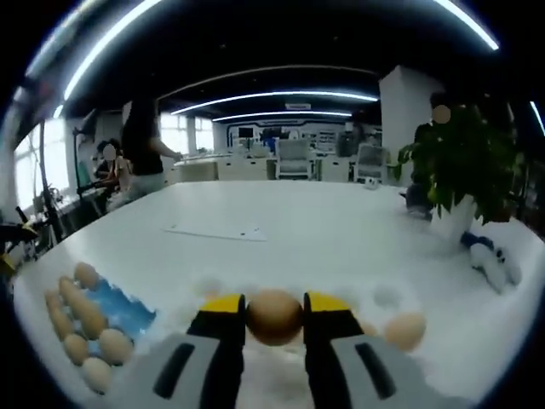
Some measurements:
The white tray located at column 388, row 300 lies at roughly 18.1 cm from the camera.
The flat paper strip located at column 214, row 232 lies at roughly 39.3 cm from the camera.
The brown egg located at column 273, row 315 lies at roughly 9.1 cm from the camera.
The spot at pixel column 203, row 202 lies at roughly 60.9 cm from the camera.
The spot at pixel column 222, row 74 lies at roughly 292.7 cm from the camera.
